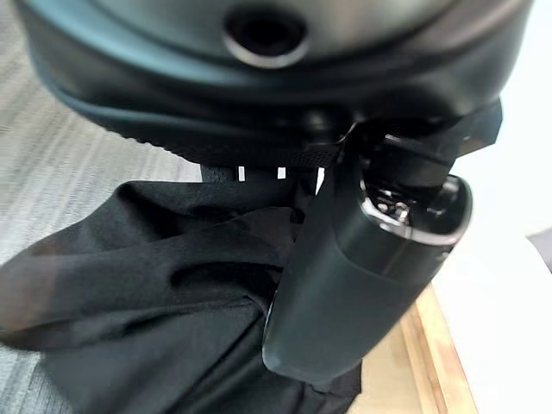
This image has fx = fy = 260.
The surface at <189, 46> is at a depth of 4.2 cm.
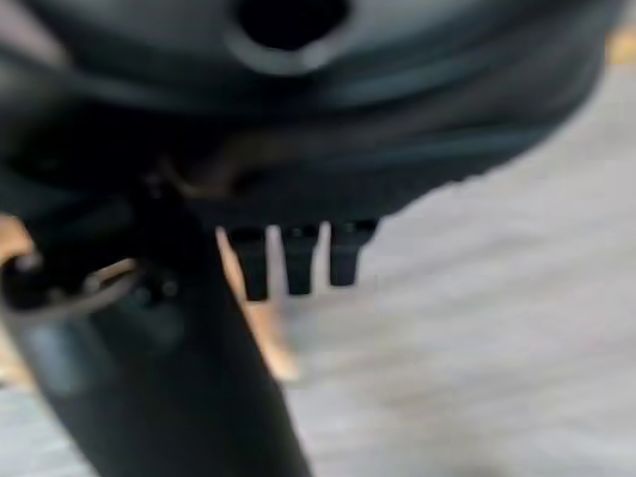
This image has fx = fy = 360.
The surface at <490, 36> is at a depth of 4.7 cm.
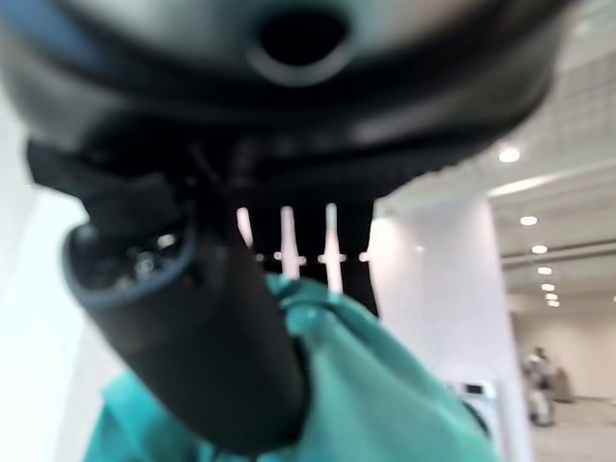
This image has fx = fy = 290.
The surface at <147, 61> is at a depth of 4.2 cm.
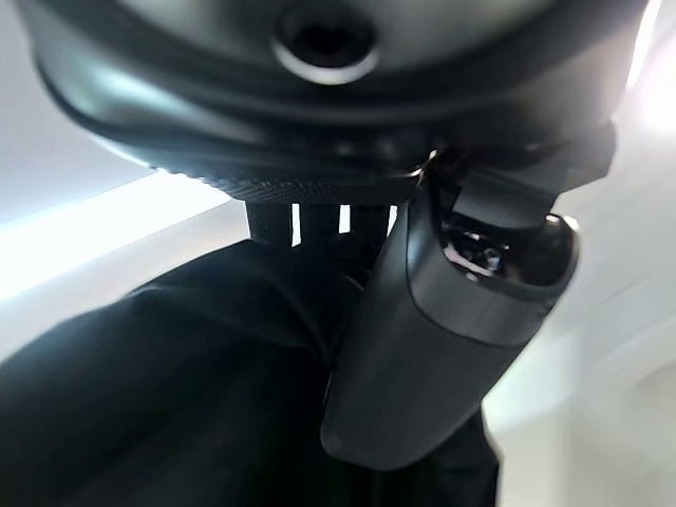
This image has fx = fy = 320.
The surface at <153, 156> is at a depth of 6.1 cm.
